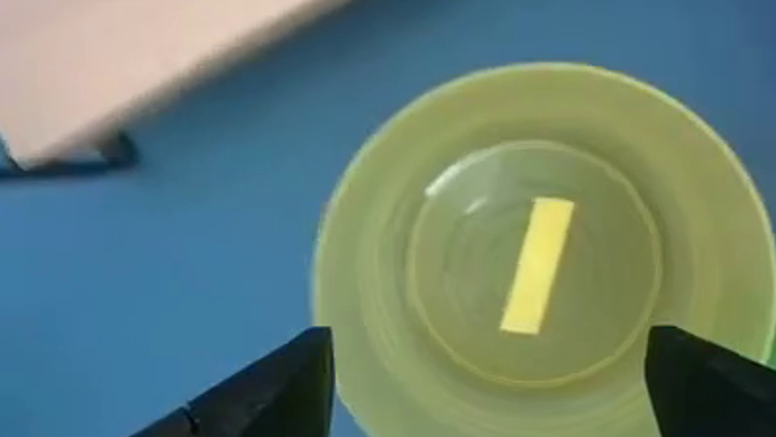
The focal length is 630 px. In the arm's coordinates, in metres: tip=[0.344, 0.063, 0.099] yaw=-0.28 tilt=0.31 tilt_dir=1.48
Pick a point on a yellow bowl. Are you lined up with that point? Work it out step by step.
Yellow bowl: pixel (546, 280)
Spot straight below the gripper: (484, 293)
Offset right in the image ≈ 0.020 m
Offset up in the image ≈ 0.005 m
Image right, in the arm's axes = (cos(yaw), sin(yaw)) = (cos(-0.28), sin(-0.28)) = (0.961, -0.276)
Image up, in the arm's axes = (-sin(yaw), cos(yaw)) = (0.276, 0.961)
Move = offset right × image right + offset up × image up = 0.020 × (0.961, -0.276) + 0.005 × (0.276, 0.961) = (0.021, -0.001) m
Target = tip + move = (0.344, 0.063) + (0.021, -0.001) = (0.365, 0.062) m
Length of the move = √(0.021² + (-0.001)²) = 0.021 m
Lined up (within 0.02 m)? 0.021 ≥ 0.02, so no
